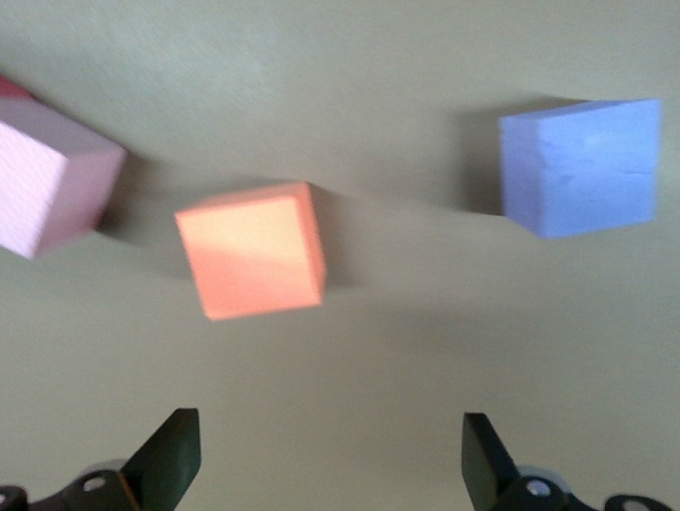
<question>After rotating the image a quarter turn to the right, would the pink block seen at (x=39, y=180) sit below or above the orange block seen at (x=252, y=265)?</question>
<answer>above</answer>
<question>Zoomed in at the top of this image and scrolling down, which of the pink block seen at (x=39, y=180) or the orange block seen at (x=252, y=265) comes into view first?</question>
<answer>the pink block</answer>
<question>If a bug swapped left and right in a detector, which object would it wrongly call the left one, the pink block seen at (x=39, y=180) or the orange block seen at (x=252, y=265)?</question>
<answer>the orange block</answer>
